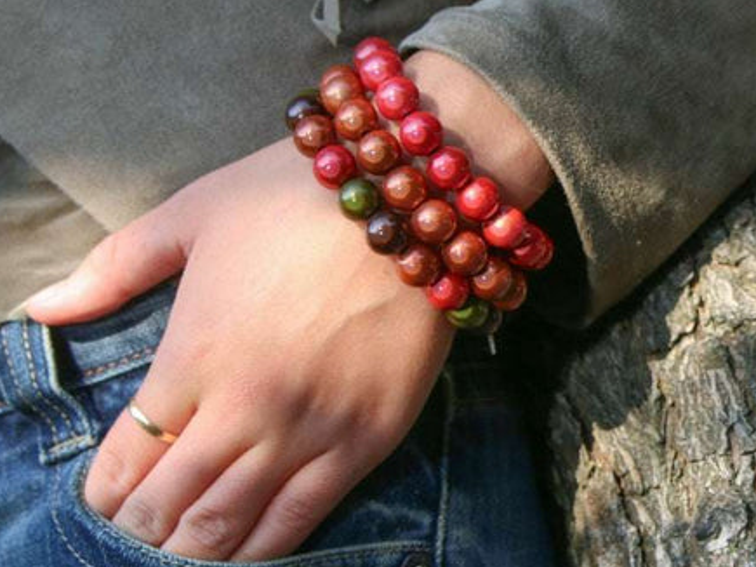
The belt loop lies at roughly 539 mm from the camera.
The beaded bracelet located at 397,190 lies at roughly 521 mm from the camera.
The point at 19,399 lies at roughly 542 mm from the camera.
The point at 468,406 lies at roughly 583 mm from the camera.
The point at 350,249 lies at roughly 524 mm from the camera.
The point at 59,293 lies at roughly 538 mm from the camera.
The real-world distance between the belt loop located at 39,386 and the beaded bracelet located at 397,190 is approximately 105 mm.
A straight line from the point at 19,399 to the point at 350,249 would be 95 mm long.
